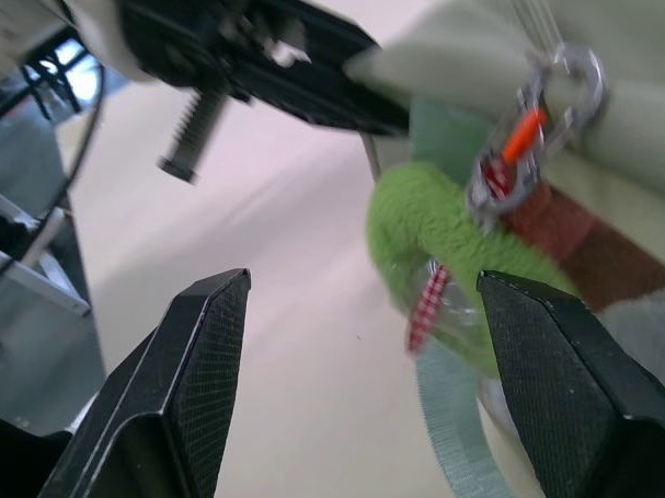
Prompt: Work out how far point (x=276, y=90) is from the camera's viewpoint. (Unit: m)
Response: 0.142 meters

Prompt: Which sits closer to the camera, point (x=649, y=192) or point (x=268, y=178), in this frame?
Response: point (x=649, y=192)

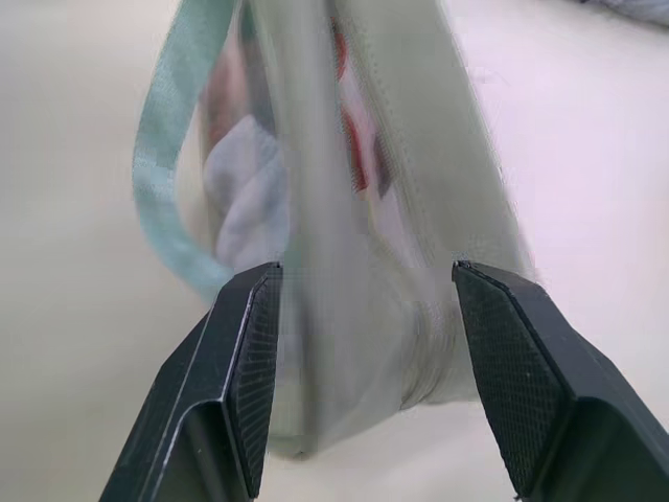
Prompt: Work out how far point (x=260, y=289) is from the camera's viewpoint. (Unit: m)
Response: 0.079 meters

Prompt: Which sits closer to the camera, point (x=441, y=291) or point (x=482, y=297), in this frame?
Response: point (x=482, y=297)

